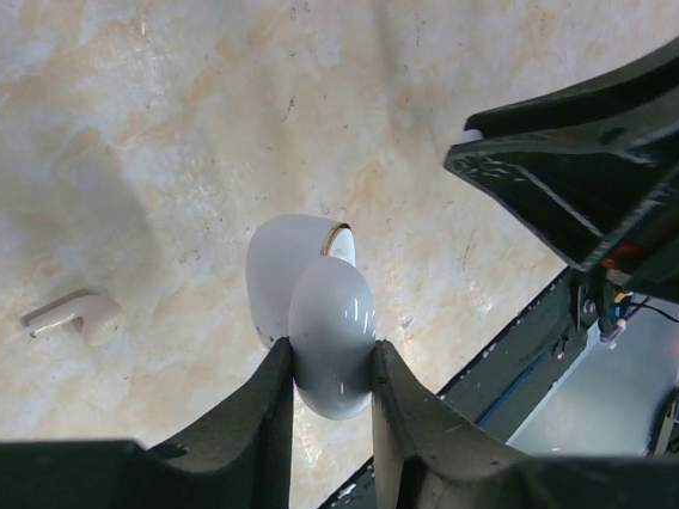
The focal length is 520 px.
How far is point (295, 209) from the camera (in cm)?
24.1
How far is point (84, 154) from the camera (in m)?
0.174
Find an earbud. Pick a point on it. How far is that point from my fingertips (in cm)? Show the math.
Where the fingertips would meet: pixel (336, 354), depth ≈ 14.9 cm
Earbud: pixel (101, 313), depth ≈ 18.5 cm
Forward = object depth − fingertip depth = 18.5 − 14.9 = 3.6 cm
Right of the fingertips ≈ -8.5 cm
Down from the fingertips ≈ -1.0 cm
Distance = √(forward² + right² + down²) = √(3.6² + (-8.5)² + (-1.0)²) = 9.3 cm
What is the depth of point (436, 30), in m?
0.267
